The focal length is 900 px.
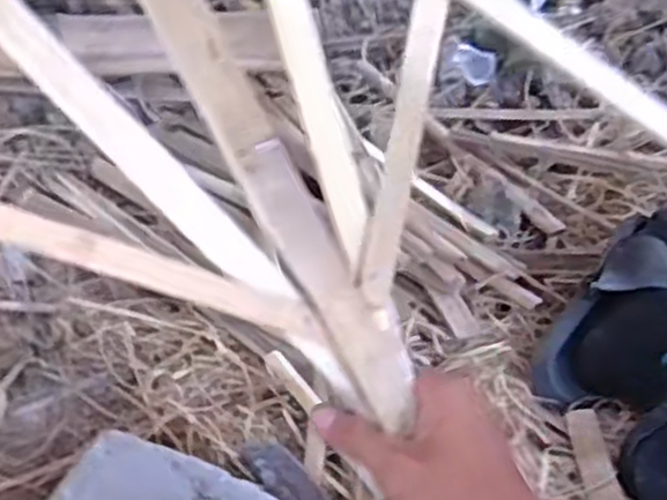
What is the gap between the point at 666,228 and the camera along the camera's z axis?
1.008 m

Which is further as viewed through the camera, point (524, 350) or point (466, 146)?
point (466, 146)

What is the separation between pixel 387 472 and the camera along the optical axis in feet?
1.528

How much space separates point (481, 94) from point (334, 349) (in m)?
1.012

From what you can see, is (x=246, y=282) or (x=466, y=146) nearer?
(x=246, y=282)

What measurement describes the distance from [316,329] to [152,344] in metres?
0.589

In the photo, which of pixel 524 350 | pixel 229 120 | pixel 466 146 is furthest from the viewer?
pixel 466 146

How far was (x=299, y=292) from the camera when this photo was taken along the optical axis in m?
0.479

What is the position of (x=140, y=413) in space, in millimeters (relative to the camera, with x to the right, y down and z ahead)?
(-204, 176, 948)

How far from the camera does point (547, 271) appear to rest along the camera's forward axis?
108.9 centimetres

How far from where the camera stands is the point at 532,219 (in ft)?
3.805

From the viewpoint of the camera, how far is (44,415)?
99.2 centimetres

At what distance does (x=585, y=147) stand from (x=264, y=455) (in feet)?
2.167

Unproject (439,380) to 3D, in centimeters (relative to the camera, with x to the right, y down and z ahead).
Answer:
(5.9, 7.3, 49.2)

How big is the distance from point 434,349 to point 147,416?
0.317 meters

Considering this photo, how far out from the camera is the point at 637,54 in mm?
1532

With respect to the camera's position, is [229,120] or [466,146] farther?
[466,146]

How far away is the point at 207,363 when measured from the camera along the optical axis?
979 millimetres

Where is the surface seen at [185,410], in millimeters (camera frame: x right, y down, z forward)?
(-151, 166, 916)

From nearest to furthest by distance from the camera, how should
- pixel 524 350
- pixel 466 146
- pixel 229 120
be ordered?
pixel 229 120, pixel 524 350, pixel 466 146

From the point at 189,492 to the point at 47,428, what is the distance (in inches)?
9.72

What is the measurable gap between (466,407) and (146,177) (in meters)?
0.206

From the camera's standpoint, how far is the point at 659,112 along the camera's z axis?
0.542 meters
